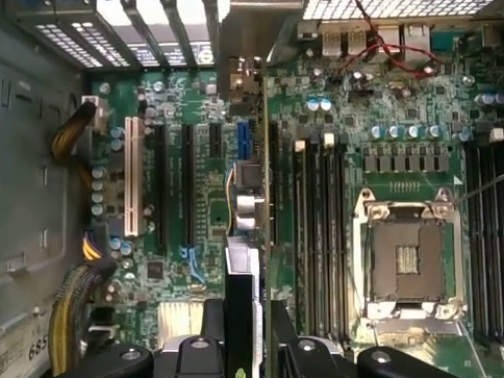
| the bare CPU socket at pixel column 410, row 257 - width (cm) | 4.9 |
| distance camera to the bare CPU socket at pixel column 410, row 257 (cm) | 29.2 |
